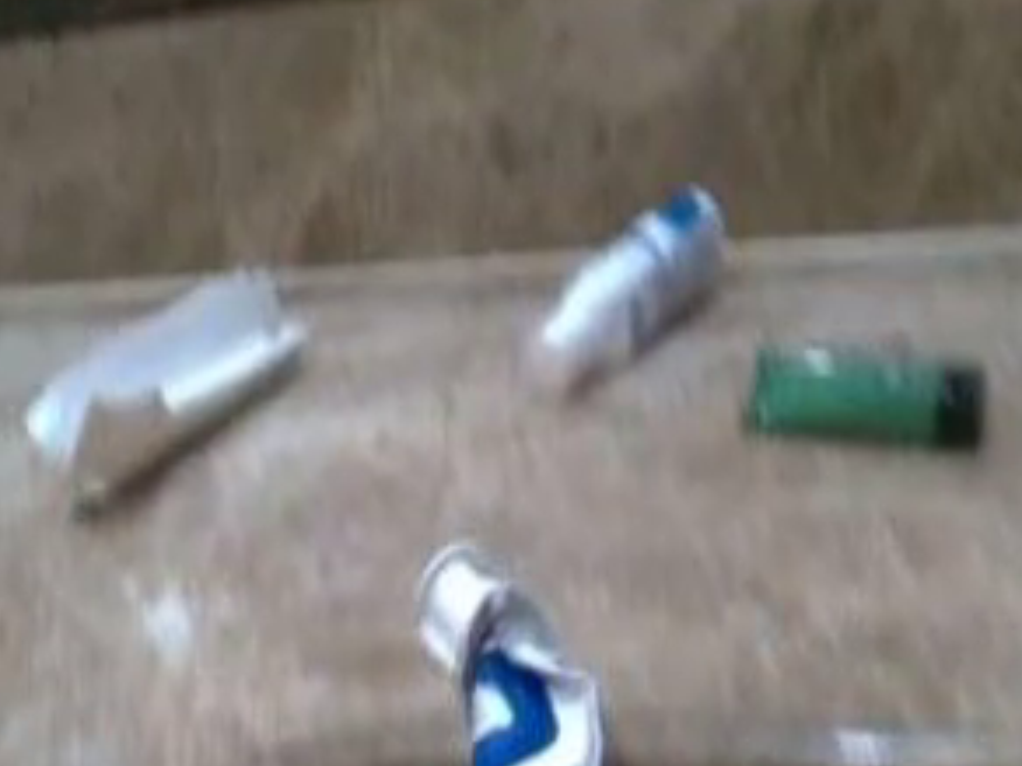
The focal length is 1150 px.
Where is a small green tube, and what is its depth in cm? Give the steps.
Position in the image: (806, 393)
Edges: (755, 388), (982, 407)
Apparent span = √((982 - 755)² + (407 - 388)²) = 228 px
True span ≈ 9.4 cm
Distance = focal length · true span / apparent span = 1150 · 9.4 / 228 = 47.4 cm
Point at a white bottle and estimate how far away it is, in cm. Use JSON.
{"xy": [652, 271], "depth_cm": 57.6}
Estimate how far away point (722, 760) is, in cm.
35.6
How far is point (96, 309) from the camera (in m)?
0.746
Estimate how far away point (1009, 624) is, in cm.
37.4
